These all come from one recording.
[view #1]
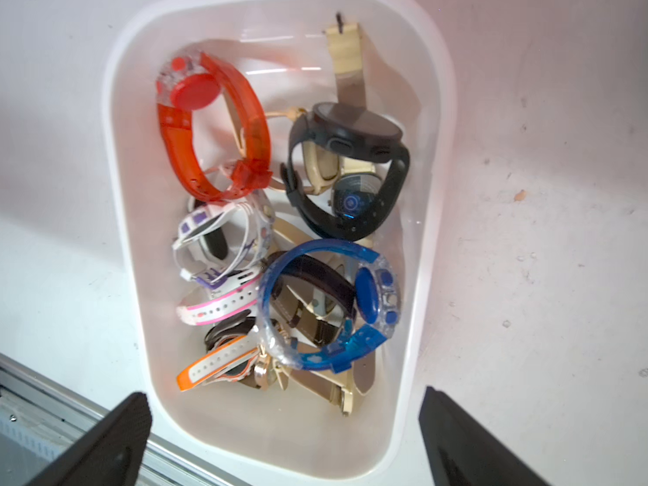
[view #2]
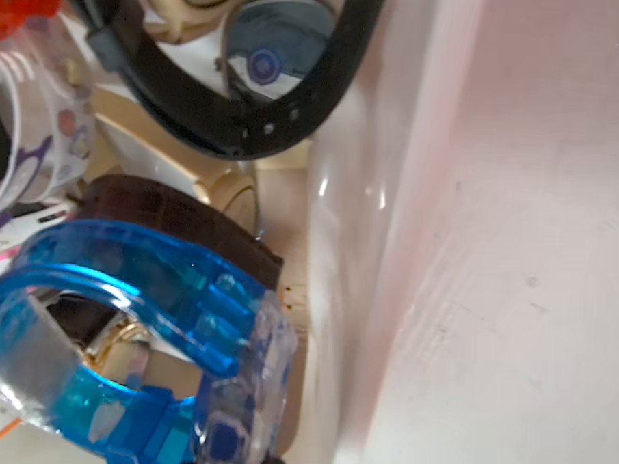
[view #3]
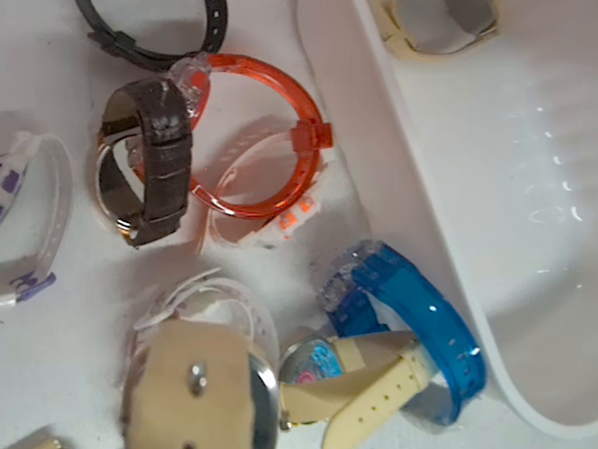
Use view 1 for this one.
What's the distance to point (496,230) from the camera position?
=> About 0.188 metres from the camera.
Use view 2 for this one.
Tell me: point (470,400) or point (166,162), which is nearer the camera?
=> Point (166,162) is nearer the lens.
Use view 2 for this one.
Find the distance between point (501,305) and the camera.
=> Point (501,305) sits about 0.163 metres away.
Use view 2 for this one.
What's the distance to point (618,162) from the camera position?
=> I'd say 0.139 metres.
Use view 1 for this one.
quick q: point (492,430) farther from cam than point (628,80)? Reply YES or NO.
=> YES.
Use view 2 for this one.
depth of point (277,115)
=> Roughly 0.118 metres from the viewpoint.
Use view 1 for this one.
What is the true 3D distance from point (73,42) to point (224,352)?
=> Around 0.236 metres.
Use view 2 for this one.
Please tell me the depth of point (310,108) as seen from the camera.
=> Close to 0.115 metres.
